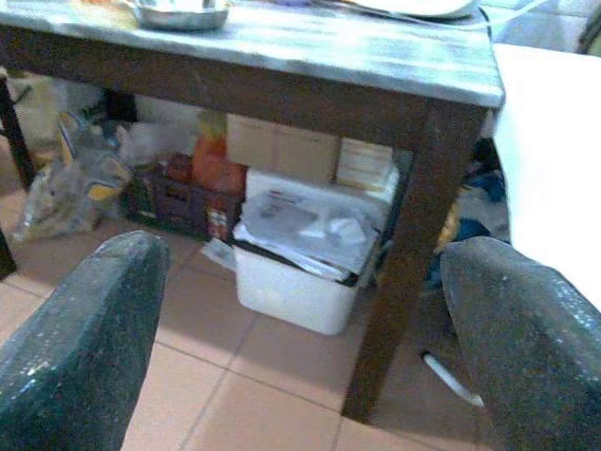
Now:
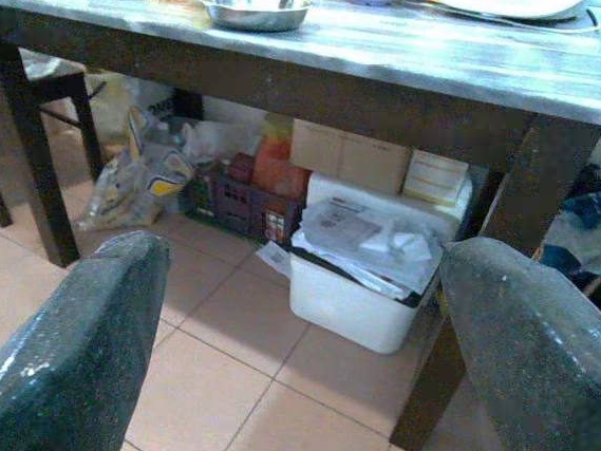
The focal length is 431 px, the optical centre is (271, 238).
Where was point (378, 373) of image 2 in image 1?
[326, 353]
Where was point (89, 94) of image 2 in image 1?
[13, 100]
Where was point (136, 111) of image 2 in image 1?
[66, 115]
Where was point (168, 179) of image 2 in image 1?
[106, 182]
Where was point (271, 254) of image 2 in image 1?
[216, 250]
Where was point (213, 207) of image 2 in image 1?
[155, 208]
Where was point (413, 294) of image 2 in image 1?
[351, 274]
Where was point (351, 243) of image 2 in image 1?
[290, 232]
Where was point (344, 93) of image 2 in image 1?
[269, 87]
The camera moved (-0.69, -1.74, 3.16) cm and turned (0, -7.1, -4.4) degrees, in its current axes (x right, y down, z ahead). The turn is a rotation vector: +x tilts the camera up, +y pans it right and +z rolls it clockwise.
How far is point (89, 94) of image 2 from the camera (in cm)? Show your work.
Same point in image 1: (13, 100)
Lens distortion: small
Without the rotation = (13, 100) rotated by (0, 7.1, 4.4) degrees = (91, 92)
Parallax in x = 91 - 89 = 2 px, too small to triangulate
Depth by eye ≈ 132.3 cm
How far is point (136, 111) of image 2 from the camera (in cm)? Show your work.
Same point in image 1: (66, 115)
Lens distortion: small
Without the rotation = (66, 115) rotated by (0, 7.1, 4.4) degrees = (137, 108)
Parallax in y = 108 - 111 = -3 px, too small to triangulate
Depth by eye ≈ 118.9 cm
